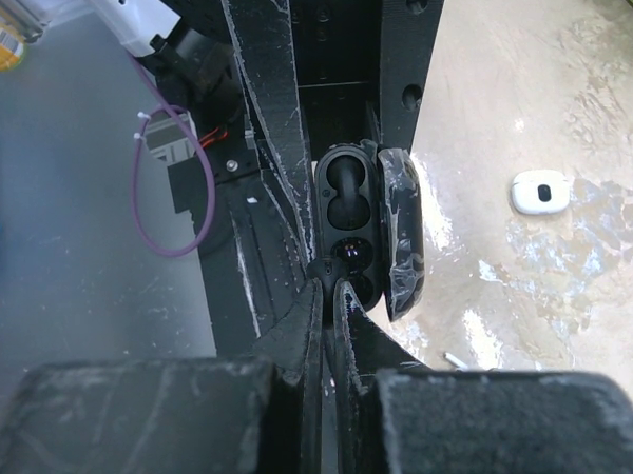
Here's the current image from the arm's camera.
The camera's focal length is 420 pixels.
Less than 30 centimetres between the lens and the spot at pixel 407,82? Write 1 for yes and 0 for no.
1

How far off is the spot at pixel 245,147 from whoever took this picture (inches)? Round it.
20

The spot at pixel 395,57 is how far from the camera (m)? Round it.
0.15

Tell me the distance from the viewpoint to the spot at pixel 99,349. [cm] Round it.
46

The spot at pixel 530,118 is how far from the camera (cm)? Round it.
45

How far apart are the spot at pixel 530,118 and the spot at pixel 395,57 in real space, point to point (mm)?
376

